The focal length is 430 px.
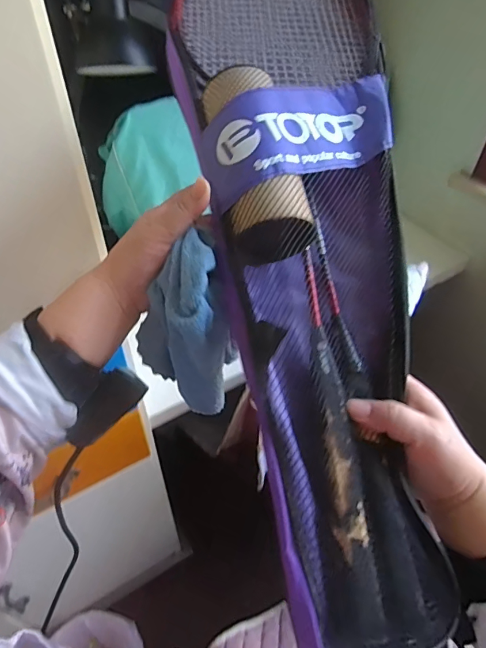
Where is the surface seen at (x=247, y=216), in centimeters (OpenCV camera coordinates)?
(0.3, -7.8, 30.9)

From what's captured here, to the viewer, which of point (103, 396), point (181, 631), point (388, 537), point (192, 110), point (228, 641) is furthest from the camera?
point (181, 631)

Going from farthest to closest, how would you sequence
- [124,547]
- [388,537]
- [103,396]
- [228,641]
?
[124,547] > [228,641] > [103,396] > [388,537]

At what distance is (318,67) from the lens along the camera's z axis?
0.431 m

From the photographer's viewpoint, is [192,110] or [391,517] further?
[192,110]

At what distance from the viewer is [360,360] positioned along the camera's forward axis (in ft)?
1.090

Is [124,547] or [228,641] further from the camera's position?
[124,547]

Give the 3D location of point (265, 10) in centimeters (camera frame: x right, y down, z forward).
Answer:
(2.2, -33.3, 44.9)

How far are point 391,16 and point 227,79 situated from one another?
0.882 meters

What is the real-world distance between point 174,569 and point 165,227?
1318 mm

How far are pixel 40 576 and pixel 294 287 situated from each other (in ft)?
3.139

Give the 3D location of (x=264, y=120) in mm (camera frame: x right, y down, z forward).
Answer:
(15, -157, 328)

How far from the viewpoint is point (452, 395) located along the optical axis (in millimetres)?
1206

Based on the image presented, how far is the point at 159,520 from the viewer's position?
1115 millimetres

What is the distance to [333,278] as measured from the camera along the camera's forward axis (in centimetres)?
36.7

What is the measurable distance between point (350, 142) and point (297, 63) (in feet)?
0.419

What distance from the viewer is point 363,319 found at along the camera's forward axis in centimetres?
34.8

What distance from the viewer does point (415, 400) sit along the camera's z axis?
32.4cm

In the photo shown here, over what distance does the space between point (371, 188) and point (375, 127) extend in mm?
58

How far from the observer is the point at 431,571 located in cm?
30.1

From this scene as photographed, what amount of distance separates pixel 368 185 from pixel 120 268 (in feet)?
0.692

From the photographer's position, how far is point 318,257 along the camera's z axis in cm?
36.3
